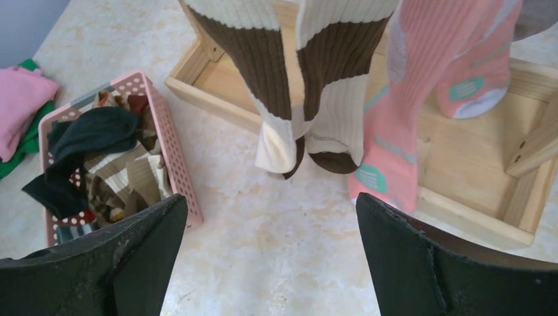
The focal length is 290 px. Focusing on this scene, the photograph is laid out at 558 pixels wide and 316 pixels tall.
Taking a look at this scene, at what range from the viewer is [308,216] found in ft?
1.374

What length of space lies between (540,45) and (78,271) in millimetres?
623

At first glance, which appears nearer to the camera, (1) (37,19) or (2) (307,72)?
(2) (307,72)

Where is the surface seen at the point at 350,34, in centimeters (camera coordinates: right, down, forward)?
(3.8, -6.7, 15.2)

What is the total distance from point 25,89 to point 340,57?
0.695 metres

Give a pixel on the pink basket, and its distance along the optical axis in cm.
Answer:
(174, 151), 45.9 cm

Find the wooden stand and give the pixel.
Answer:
(460,198)

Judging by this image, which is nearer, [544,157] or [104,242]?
[104,242]

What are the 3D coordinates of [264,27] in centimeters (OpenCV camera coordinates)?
(-0.7, -6.6, 14.2)

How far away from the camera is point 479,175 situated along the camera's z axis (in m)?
0.387

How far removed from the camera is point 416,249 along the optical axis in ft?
0.286

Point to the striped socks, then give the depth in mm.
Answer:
(268, 74), 167 mm

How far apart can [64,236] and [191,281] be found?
0.196 meters

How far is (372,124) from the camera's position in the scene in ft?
0.967

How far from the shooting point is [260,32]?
14.5 centimetres

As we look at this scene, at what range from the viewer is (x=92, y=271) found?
7.2cm

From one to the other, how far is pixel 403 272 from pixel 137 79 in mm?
525

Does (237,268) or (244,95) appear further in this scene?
(244,95)

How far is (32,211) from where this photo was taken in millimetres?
531

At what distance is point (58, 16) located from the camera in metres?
0.772
